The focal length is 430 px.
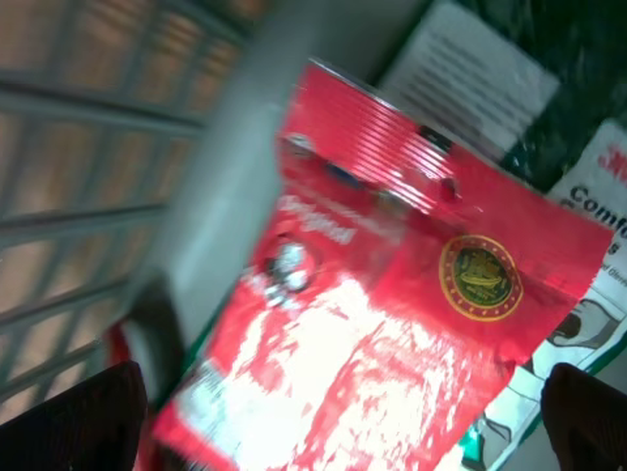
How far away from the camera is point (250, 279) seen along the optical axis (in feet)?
0.481

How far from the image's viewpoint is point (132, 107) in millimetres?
126

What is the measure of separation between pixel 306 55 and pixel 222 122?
0.040 meters

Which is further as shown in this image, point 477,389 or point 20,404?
point 20,404

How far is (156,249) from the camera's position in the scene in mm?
182

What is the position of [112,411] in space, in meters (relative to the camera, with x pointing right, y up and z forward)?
(-0.041, -0.036, 0.090)

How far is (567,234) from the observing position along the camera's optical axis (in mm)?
134

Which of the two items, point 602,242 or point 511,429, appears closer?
point 602,242

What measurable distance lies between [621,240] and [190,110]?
15.7cm

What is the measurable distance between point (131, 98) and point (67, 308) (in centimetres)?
8.1

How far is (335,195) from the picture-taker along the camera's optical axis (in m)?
0.138

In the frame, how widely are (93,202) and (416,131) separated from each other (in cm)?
10.3

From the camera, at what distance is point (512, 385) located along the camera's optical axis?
15.6 centimetres

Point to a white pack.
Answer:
(625, 249)

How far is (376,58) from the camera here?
15.2 centimetres

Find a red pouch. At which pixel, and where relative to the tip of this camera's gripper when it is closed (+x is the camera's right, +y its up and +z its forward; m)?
(378, 301), offset (0.016, 0.012, 0.043)

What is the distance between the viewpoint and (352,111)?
13.5cm

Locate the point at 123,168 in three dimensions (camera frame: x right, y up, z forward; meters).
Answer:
(-0.060, 0.021, 0.138)
